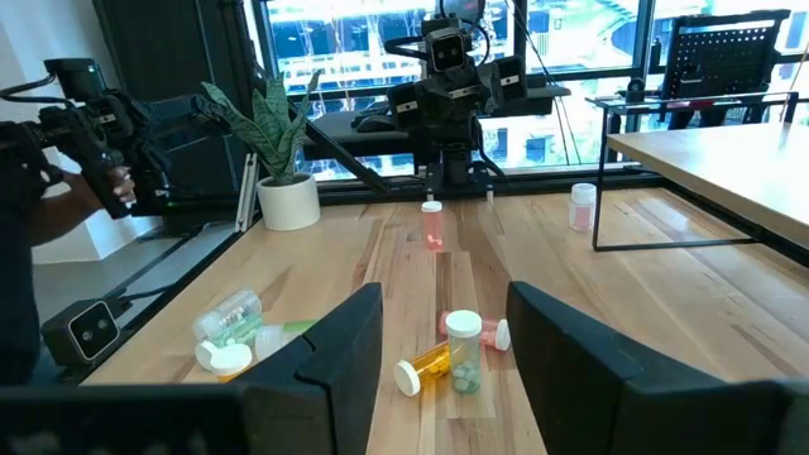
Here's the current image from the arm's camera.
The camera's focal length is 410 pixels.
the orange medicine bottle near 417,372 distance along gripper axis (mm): 166
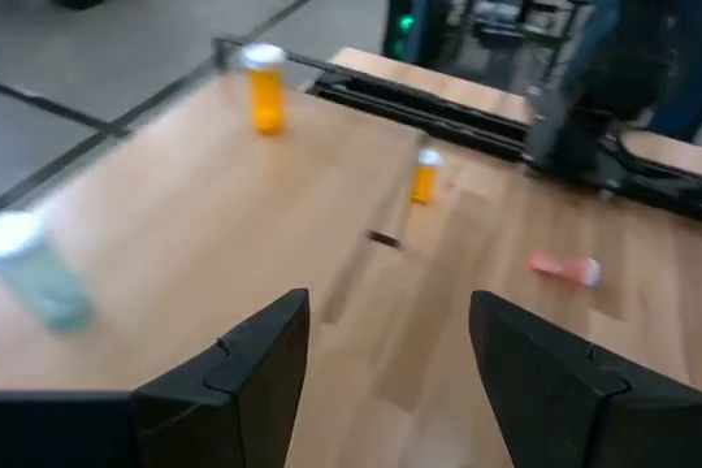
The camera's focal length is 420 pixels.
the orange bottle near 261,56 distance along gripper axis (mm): 222
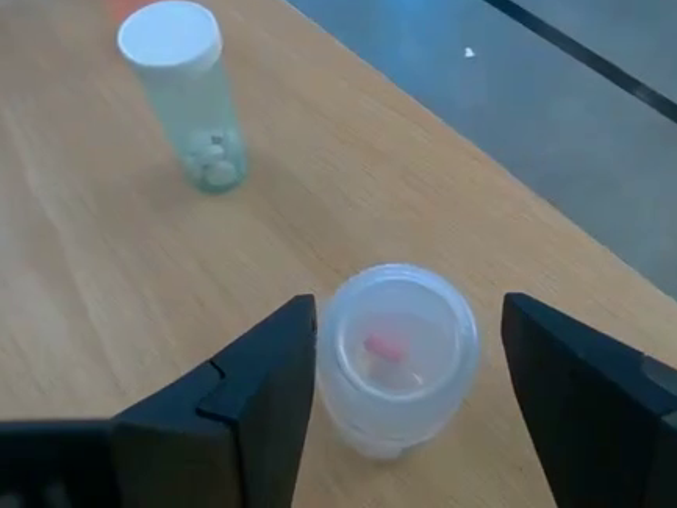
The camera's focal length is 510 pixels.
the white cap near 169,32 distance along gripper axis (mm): 46
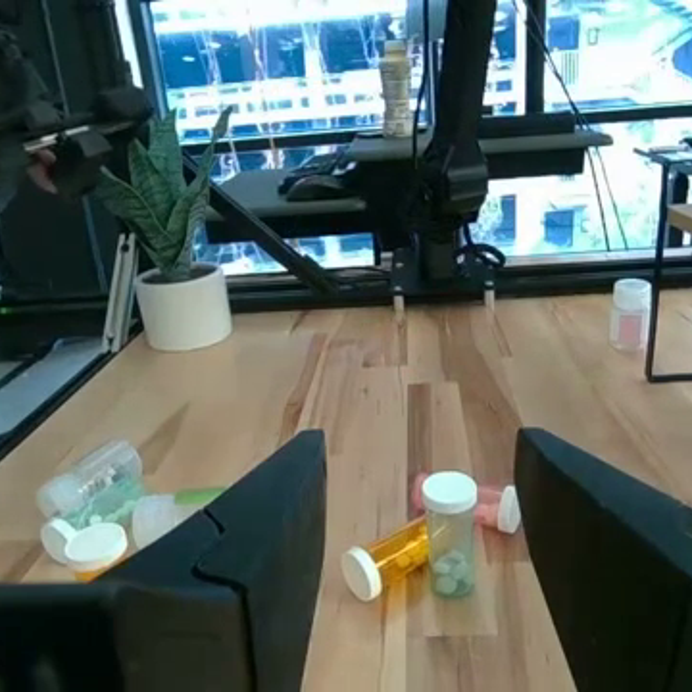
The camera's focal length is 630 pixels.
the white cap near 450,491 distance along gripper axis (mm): 156
